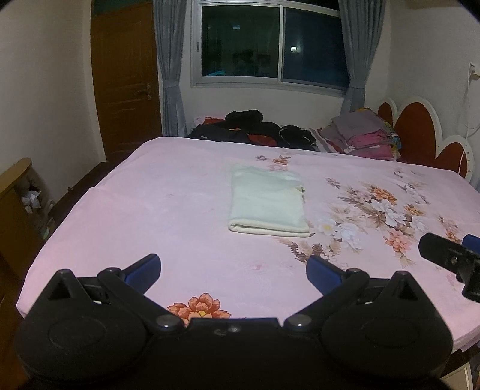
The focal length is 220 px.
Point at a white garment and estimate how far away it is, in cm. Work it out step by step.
Location: (267, 199)
Endpoints: (232, 198), (302, 204)
Size in pixels = √((302 - 232)² + (204 - 198)²) = 70 px
Physical size ≈ 20.0 cm
Distance = focal length · physical size / size in pixels = 220 · 20.0 / 70 = 62.9 cm
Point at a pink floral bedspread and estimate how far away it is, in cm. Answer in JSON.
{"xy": [164, 202], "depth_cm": 60.4}
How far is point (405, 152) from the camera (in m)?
1.514
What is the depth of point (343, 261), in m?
0.448
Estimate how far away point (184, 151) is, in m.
0.879
